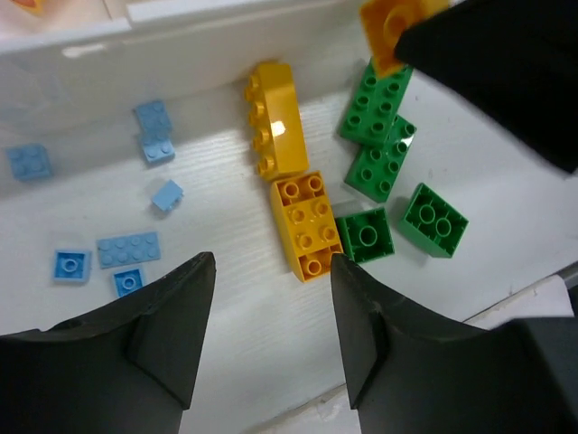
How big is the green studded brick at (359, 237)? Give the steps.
Physical size ≈ 3.3 cm
Endpoints: (341, 242), (389, 230)
Size in pixels = √((389 − 341)² + (242 − 230)²) = 49 px
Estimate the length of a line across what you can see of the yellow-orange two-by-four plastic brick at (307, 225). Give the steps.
Physical size ≈ 3.4 cm
Endpoints: (280, 234), (333, 218)
Size in pixels = √((333 − 280)² + (234 − 218)²) = 55 px
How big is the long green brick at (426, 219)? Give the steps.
Physical size ≈ 4.5 cm
Endpoints: (409, 206), (458, 243)
Size in pixels = √((458 − 409)² + (243 − 206)²) = 61 px
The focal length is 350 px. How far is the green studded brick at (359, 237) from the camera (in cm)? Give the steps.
Distance = focal length × physical size / size in pixels = 350 × 3.3 / 49 = 23.6 cm
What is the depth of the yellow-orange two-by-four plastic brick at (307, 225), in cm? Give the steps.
Distance = focal length × physical size / size in pixels = 350 × 3.4 / 55 = 21.6 cm
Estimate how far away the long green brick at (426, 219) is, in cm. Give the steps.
Distance = focal length × physical size / size in pixels = 350 × 4.5 / 61 = 25.8 cm
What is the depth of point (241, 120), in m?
0.23
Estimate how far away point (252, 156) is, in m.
0.23
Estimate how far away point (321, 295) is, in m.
0.24
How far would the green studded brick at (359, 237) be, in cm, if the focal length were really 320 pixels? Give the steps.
Distance = focal length × physical size / size in pixels = 320 × 3.3 / 49 = 21.6 cm
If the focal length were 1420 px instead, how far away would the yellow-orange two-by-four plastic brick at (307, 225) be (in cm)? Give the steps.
Distance = focal length × physical size / size in pixels = 1420 × 3.4 / 55 = 87.8 cm
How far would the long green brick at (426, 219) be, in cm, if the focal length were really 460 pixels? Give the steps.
Distance = focal length × physical size / size in pixels = 460 × 4.5 / 61 = 33.9 cm
